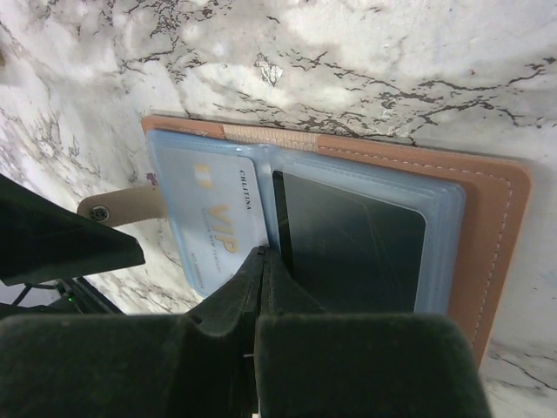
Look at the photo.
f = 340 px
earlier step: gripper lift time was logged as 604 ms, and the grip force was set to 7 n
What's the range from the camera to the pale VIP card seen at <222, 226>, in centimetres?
15.4
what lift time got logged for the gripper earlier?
604 ms
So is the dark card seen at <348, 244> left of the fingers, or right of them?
right
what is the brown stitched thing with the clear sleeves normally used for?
holding and carrying cards
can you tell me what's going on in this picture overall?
a brown stitched card holder lies open on a white surface with dark marble-like veins. its clear sleeves show a pale vip card on the left and something dark on the right. black gripper parts reach in from the left and bottom of the view.
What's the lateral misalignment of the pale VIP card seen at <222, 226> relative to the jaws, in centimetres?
2.1 to the left
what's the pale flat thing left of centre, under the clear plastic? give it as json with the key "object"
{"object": "vip card"}
